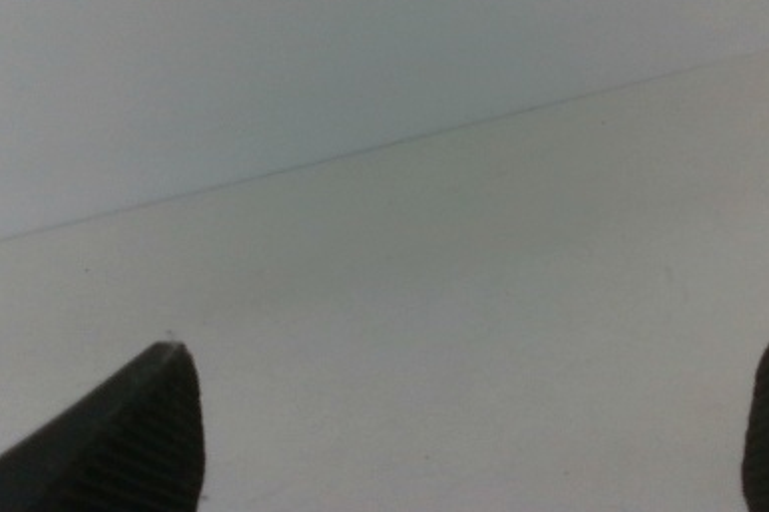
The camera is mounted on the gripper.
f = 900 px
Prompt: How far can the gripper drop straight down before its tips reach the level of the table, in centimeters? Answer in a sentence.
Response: The tool tip's height over the table is 17.8 cm.

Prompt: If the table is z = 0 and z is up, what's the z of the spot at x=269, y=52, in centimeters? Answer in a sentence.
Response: The spot at x=269, y=52 is 9.1 cm above the table.

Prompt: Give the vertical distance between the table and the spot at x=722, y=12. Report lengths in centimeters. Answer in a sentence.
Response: The spot at x=722, y=12 is 3.6 cm above the table.

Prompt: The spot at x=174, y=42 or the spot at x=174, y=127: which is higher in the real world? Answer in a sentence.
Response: Of the spot at x=174, y=42 and the spot at x=174, y=127, the spot at x=174, y=42 is higher.

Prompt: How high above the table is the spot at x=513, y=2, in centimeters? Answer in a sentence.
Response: Relative to the table, the height of the spot at x=513, y=2 is 8.1 cm.

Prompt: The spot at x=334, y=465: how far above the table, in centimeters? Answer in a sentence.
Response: The spot at x=334, y=465 is 0.0 cm above the table.

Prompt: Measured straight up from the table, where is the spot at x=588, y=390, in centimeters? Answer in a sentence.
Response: Measured up from the table, the spot at x=588, y=390 is at 0.0 cm.

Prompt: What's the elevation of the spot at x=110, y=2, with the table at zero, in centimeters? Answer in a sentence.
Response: The spot at x=110, y=2 is 15.2 cm above the table.

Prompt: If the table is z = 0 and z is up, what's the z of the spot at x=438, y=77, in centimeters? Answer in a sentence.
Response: Relative to the table, the height of the spot at x=438, y=77 is 4.2 cm.

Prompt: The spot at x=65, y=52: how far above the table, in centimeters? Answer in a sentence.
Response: Relative to the table, the height of the spot at x=65, y=52 is 12.7 cm.

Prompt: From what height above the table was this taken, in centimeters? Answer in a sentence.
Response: The camera is 25.8 cm above the table.

